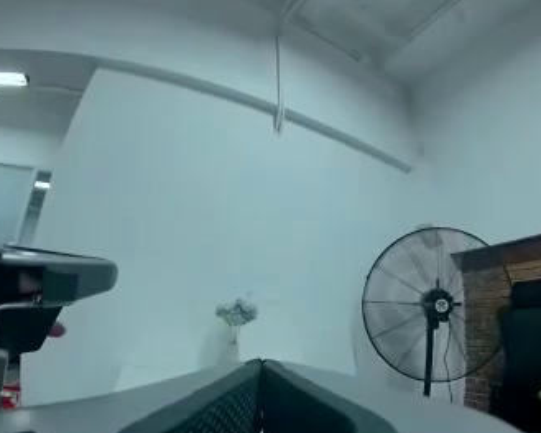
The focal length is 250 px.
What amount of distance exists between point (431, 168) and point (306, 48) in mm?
1392

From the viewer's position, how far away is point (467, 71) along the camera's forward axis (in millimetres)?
1634

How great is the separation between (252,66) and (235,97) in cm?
26.4

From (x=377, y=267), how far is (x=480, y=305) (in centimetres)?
100.1

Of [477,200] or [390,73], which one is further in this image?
[390,73]

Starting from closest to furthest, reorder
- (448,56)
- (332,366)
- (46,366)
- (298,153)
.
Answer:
1. (46,366)
2. (332,366)
3. (298,153)
4. (448,56)

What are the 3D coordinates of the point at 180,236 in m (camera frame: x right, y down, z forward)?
(-0.378, 0.079, 1.001)

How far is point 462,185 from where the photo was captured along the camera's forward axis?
1.64 metres

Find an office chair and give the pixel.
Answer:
(538,353)

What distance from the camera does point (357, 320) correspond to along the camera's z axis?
1301 millimetres

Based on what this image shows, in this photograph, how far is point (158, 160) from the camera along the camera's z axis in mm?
1049

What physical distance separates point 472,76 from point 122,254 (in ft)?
8.78

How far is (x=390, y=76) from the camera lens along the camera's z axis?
2127 mm

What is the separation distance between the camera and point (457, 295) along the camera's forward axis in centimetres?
127.1

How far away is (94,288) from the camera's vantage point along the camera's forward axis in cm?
16.1

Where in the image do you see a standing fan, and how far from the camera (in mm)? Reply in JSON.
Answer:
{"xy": [431, 305], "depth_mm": 1061}

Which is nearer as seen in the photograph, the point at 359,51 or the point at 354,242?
the point at 354,242

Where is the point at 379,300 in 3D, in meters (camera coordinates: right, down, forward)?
(0.562, 0.424, 1.175)

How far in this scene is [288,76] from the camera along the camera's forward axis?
151.3 cm
